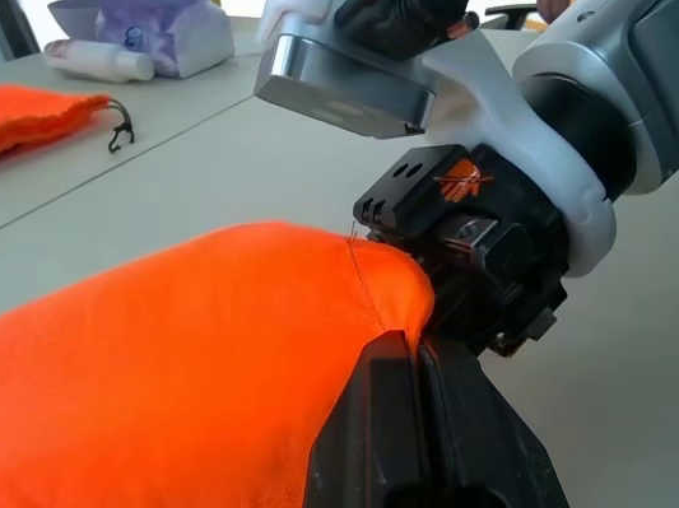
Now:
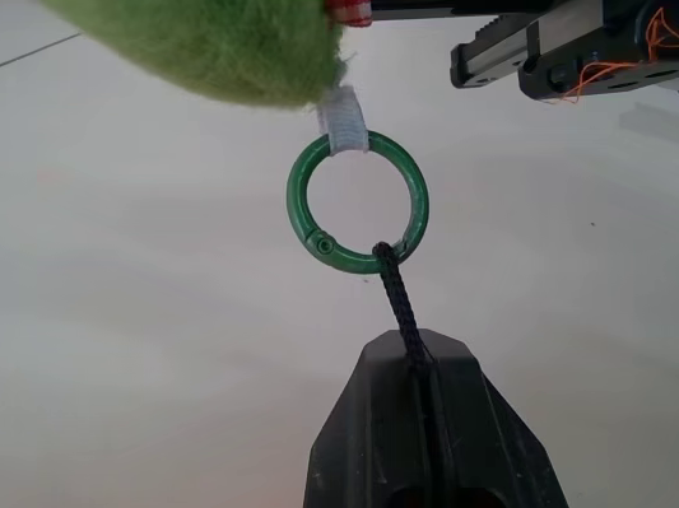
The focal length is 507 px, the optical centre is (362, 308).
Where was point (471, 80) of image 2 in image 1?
[431, 93]
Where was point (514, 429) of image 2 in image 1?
on the gripper
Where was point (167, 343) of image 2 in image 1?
hidden
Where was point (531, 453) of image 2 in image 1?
on the gripper
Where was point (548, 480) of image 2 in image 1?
on the gripper
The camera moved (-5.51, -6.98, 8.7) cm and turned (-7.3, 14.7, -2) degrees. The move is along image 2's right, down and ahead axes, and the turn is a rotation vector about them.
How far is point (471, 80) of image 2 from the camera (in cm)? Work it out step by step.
Match in image 1: (431, 93)
Lens distortion: small
Without the rotation = (431, 93) rotated by (7.3, -14.7, 2) degrees = (309, 13)
Shift in x = 309 - 471 = -162 px
Pixels from centre = 309 - 362 = -53 px
Depth = (focal length × move right - pixels from centre × move ahead) / shift = (507 × (-5.51) - (-53) × 8.7) / (-162) = (-2793.57 - (-461.1)) / (-162) = -2332.47 / (-162) = 14.4 cm
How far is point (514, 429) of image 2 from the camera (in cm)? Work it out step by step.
Match in image 1: it moves with the camera, so can't triangulate
Estimated depth ≈ 6.9 cm
